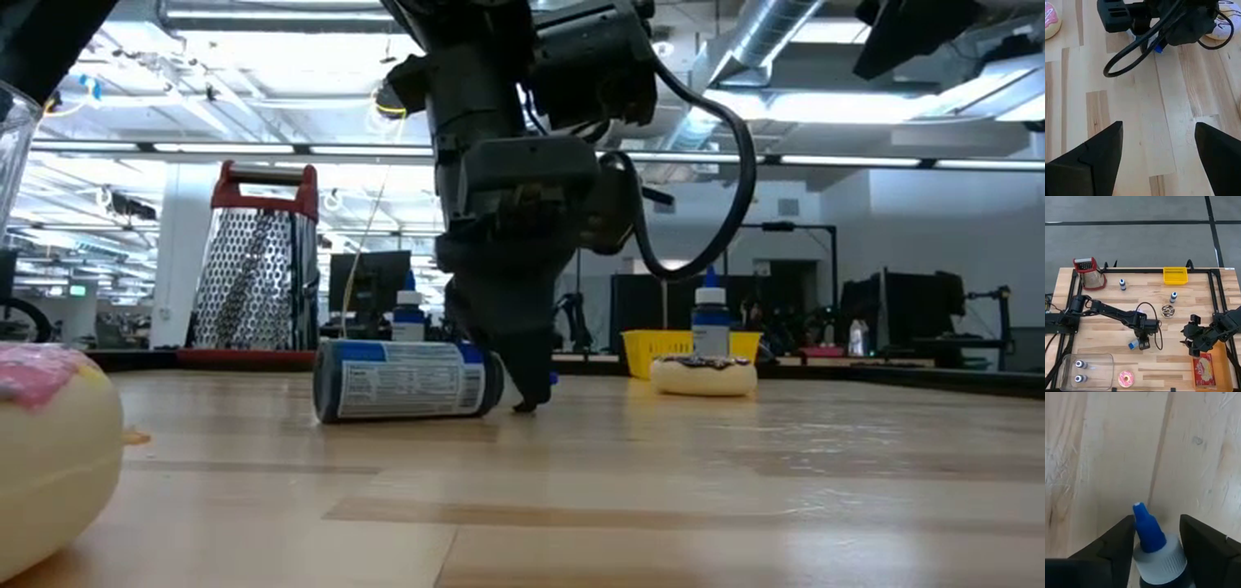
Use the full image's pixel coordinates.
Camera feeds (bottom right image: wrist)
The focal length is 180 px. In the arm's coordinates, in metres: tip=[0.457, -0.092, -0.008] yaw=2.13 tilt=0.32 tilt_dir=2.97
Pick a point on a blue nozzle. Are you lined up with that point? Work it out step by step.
Blue nozzle: at (1146, 528)
Spot straight below the gripper: (1158, 522)
Gap right in the image: about -0.012 m
Gap up in the image: about 0.002 m
Image right, in the arm's axes = (cos(yaw), sin(yaw)) = (cos(2.13), sin(2.13)) = (-0.531, 0.848)
Image up, in the arm's axes = (-sin(yaw), cos(yaw)) = (-0.848, -0.531)
Move = gap right * image right + gap up * image up = -0.012 * (-0.531, 0.848) + 0.002 * (-0.848, -0.531) = (0.005, -0.011) m
Target = tip + move = (0.457, -0.092) + (0.005, -0.011) = (0.462, -0.103) m
Distance to move = sqrt(0.005^2 + (-0.011)^2) = 0.012 m
Lined up (within 0.02 m)? 0.012 < 0.02, so yes
